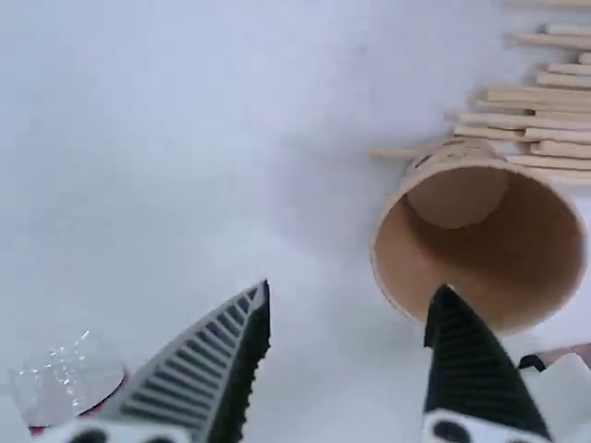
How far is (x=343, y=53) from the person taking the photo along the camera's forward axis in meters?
0.23

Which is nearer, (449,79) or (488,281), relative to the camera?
(488,281)

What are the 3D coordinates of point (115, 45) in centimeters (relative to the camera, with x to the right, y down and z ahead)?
(-11.2, -11.1, 26.4)

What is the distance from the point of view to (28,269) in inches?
12.64

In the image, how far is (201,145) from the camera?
0.874 feet

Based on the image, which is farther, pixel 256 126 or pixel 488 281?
pixel 256 126

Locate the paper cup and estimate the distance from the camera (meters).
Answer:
(480, 250), 0.211 meters

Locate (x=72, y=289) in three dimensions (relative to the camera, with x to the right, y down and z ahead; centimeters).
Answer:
(-16.7, 5.0, 31.6)

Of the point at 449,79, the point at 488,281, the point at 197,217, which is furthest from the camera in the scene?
the point at 197,217

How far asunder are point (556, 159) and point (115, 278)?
0.29 meters

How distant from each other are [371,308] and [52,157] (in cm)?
24.2

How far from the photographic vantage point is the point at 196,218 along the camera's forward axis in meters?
0.28

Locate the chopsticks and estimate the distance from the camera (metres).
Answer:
(545, 121), 0.219 metres

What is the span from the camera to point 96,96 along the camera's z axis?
27.5 centimetres

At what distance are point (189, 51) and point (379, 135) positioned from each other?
0.13 meters

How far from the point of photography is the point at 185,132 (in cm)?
26.7

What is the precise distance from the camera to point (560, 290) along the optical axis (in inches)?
5.97

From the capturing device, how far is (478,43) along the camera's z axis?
21.9 cm

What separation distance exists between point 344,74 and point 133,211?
0.550 feet
